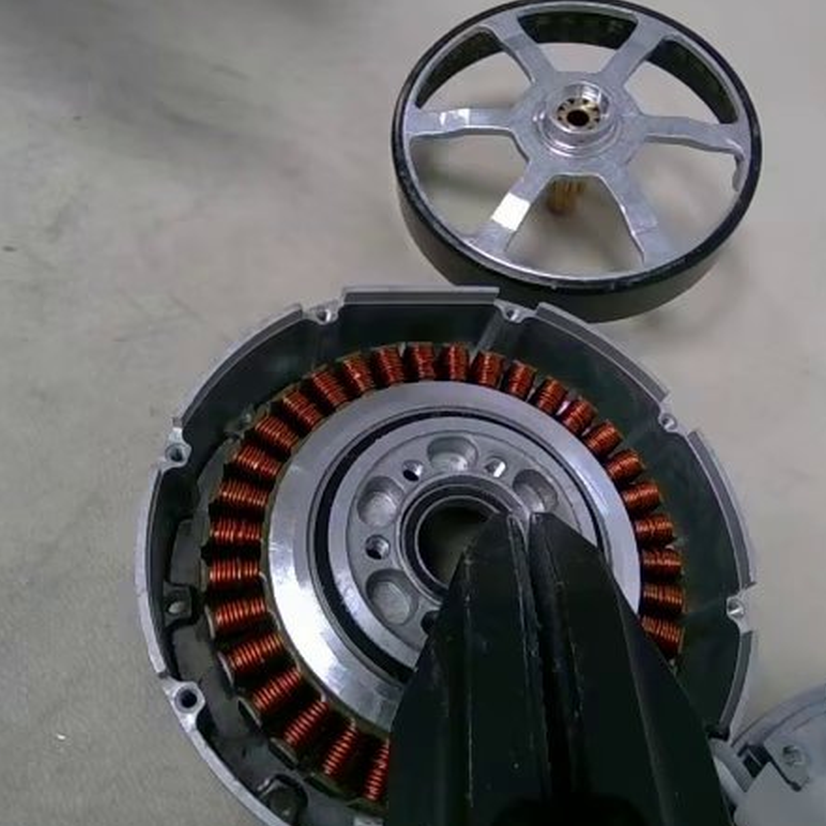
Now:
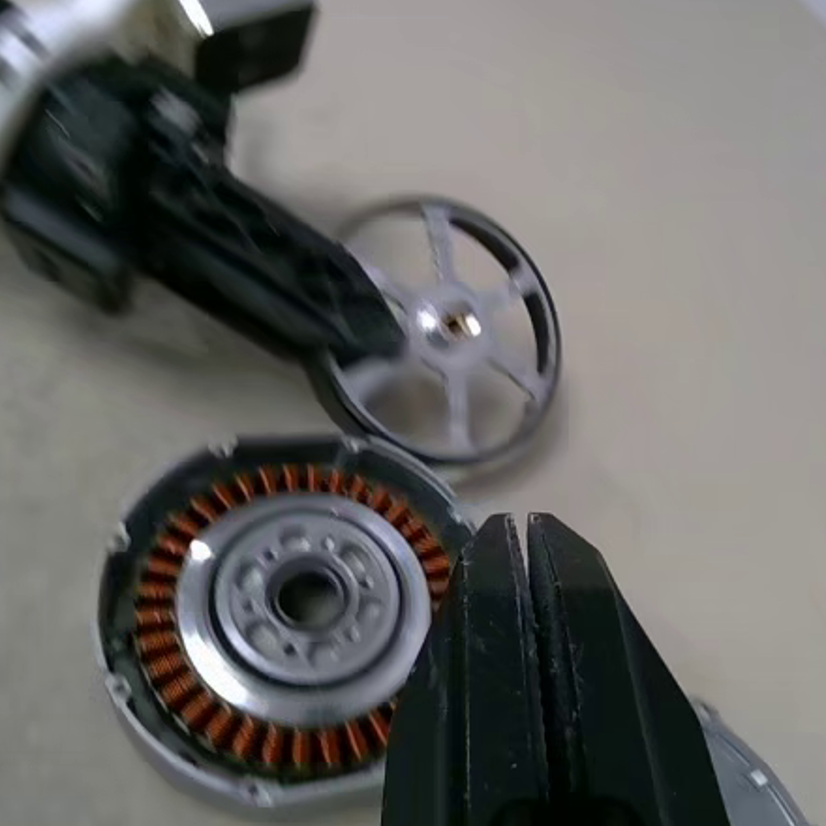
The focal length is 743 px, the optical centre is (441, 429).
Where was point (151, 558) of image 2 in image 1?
[224, 480]
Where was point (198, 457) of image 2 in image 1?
[287, 326]
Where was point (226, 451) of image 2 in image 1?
[328, 315]
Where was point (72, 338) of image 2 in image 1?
[106, 150]
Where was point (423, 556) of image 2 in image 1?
[620, 483]
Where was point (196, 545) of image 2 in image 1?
[293, 461]
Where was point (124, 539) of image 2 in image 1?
[182, 449]
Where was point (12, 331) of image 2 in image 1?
[22, 135]
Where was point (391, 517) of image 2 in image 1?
[580, 425]
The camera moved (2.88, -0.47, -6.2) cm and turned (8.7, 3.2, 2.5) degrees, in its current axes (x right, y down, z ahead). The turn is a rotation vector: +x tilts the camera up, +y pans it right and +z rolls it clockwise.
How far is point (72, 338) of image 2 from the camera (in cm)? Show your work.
Match in image 1: (106, 150)
Lens distortion: small
With the camera's turn undone = (106, 150) rotated by (-8.7, -3.2, -2.5) degrees = (61, 282)
Disparity in y = 282 - 338 = -56 px
Pixels from centre = 282 - 429 = -147 px
Depth = (focal length * move down - pixels from centre * move ahead) / disparity = (743 * (-0.47) - (-147) * (-6.2)) / (-56) = (-349.21 - 911.4) / (-56) = -1260.61 / (-56) = 22.5 cm
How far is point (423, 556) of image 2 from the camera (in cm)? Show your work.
Match in image 1: (620, 483)
Lens distortion: small
With the camera's turn undone = (620, 483) rotated by (-8.7, -3.2, -2.5) degrees = (585, 590)
Disparity in x = 585 - 423 = 162 px
Pixels from centre = 585 - 441 = 144 px
Depth = (focal length * move right - pixels from centre * move ahead) / disparity = (743 * 2.88 - 144 * (-6.2)) / 162 = (2139.84 - (-892.8)) / 162 = 3032.64 / 162 = 18.7 cm
